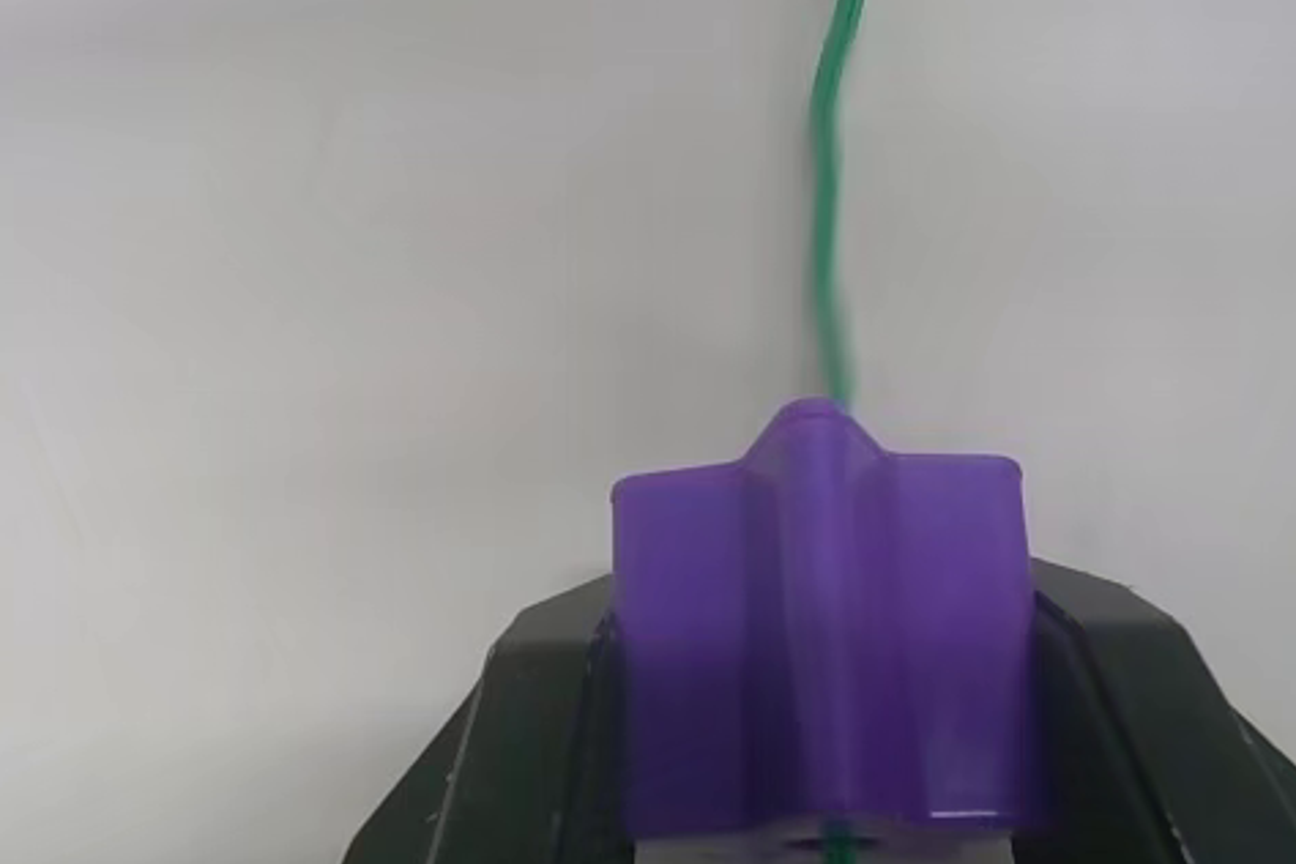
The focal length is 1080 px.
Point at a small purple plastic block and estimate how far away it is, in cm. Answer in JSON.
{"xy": [827, 597], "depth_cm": 7.4}
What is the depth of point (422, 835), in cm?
6.5
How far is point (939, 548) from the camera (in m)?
0.08
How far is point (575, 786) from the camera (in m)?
0.07
